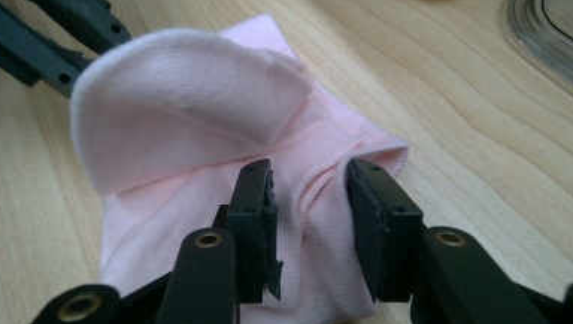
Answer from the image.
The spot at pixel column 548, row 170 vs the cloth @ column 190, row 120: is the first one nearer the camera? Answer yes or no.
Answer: no
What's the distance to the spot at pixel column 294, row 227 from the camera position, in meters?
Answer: about 0.094 meters
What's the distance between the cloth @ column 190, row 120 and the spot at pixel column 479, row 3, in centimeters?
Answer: about 14.6 centimeters
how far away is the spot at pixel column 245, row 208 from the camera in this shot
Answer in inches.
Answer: about 2.6 inches
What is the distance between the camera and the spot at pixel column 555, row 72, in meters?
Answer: about 0.134 meters
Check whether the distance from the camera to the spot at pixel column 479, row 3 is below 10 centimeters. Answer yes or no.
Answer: no
